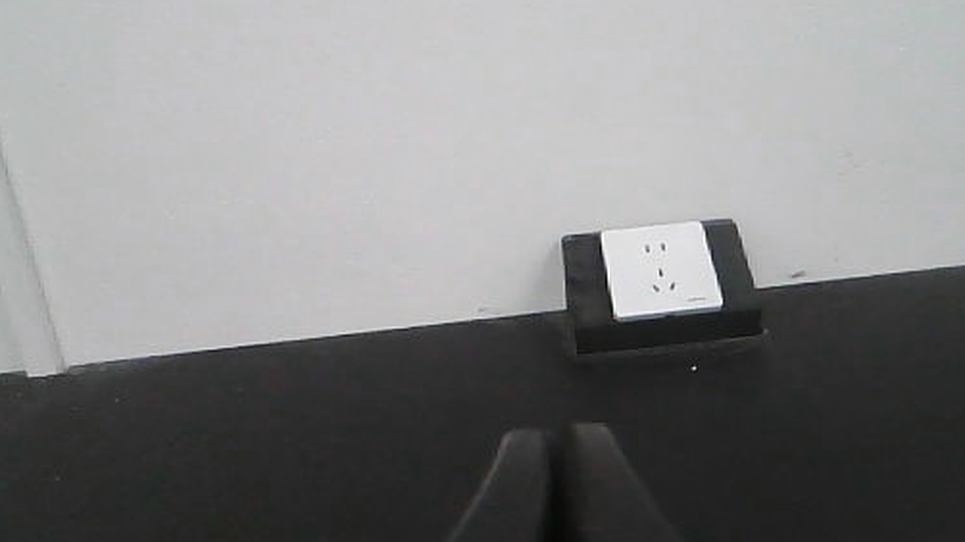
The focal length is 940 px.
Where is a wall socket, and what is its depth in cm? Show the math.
Location: (660, 266)
Edges: (608, 277), (711, 264)
Apparent size = √((711 − 608)² + (277 − 264)²) = 104 px
Physical size ≈ 8.4 cm
Distance = focal length × physical size ÷ apparent size = 940 × 8.4 ÷ 104 = 75.9 cm
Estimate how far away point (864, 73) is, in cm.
77.0
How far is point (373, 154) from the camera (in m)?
0.758
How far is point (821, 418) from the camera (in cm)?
62.4
